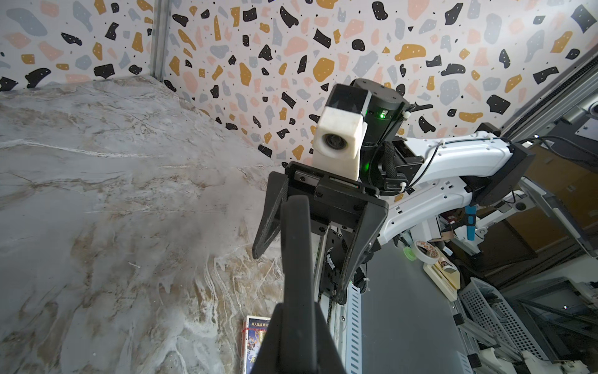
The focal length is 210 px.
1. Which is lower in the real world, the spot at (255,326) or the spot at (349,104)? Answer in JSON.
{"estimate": "spot at (255,326)"}
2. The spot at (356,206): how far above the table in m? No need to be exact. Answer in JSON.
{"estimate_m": 0.28}
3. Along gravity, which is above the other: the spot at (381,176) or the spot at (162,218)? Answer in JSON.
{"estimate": "spot at (381,176)"}
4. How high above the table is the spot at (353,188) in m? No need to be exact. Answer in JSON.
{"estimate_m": 0.29}
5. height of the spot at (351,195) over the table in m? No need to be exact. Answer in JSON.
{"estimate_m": 0.29}
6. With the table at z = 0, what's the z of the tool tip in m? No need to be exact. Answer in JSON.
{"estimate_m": 0.29}
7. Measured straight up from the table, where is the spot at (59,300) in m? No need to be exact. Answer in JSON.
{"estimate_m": 0.00}
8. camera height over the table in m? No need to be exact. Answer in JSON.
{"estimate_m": 0.38}
